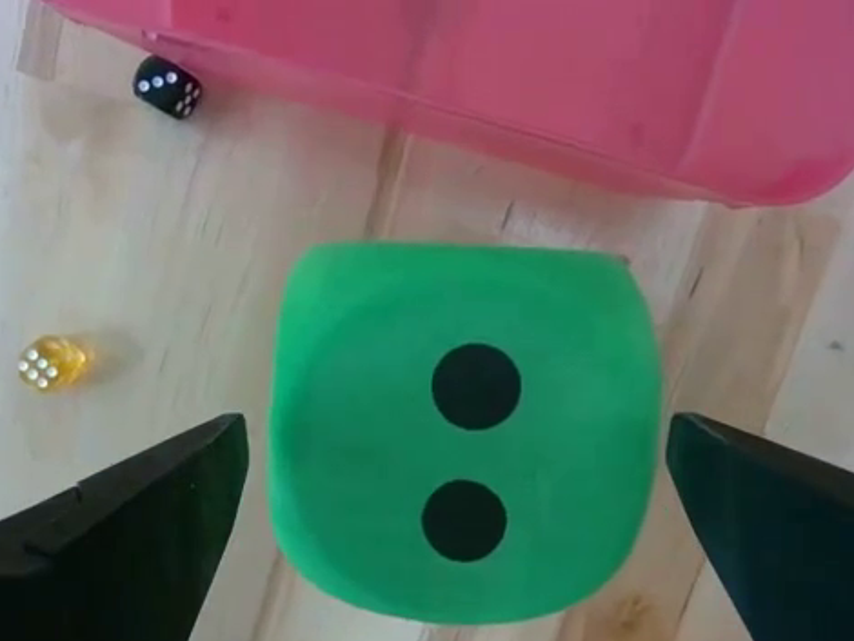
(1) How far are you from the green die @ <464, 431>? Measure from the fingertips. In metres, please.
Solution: 0.004 m
